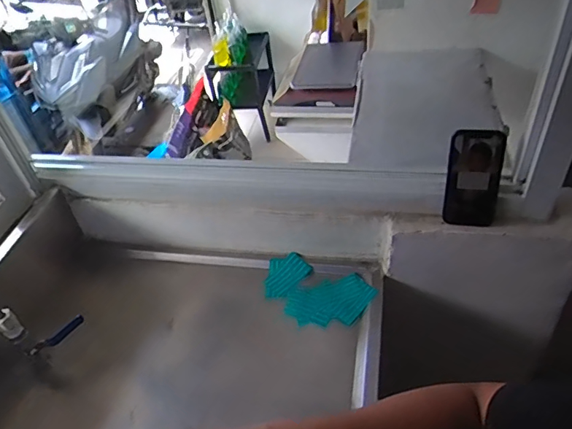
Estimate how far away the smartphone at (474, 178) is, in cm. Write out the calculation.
Edges: (479, 129), (468, 225)
Actual size parallel to the image plane ≈ 14.6 cm
Apparent size = √((479 − 468)² + (225 − 129)²) = 97 px
Focal length ≈ 470 px
Distance from the camera = focal length × actual size / apparent size = 470 × 14.6 / 97 = 70.7 cm
